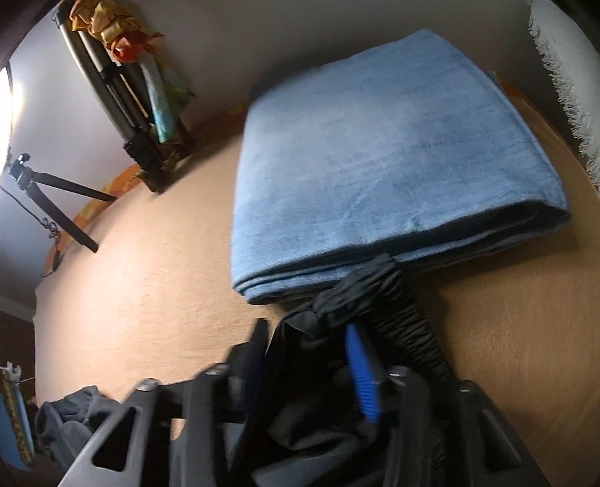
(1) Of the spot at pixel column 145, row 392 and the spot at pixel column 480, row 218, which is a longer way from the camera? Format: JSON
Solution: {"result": "spot at pixel column 480, row 218"}
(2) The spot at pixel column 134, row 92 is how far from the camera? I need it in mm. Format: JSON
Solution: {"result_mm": 191}
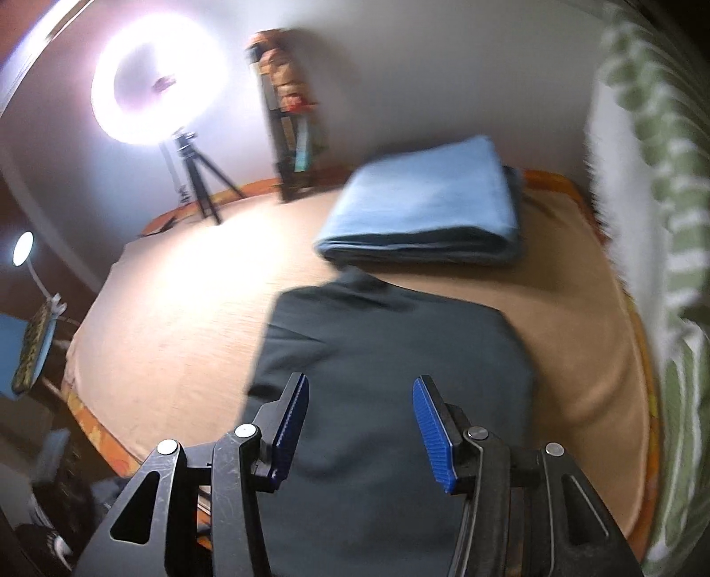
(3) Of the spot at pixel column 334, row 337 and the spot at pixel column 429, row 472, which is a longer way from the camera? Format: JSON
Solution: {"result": "spot at pixel column 334, row 337"}
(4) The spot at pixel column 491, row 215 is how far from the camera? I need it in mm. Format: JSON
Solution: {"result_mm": 286}
